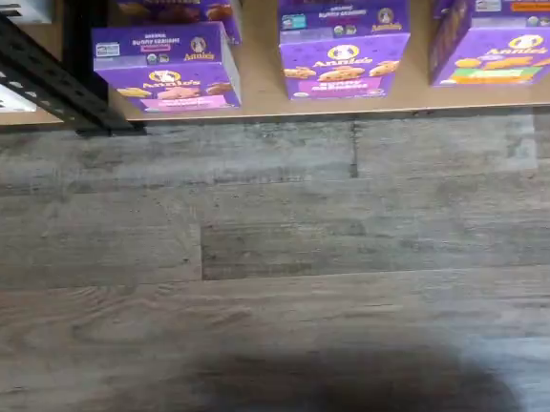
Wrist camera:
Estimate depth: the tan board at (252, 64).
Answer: 82.1cm
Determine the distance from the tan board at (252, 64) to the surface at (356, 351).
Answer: 43.7cm
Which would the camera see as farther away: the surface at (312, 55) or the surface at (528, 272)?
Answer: the surface at (528, 272)
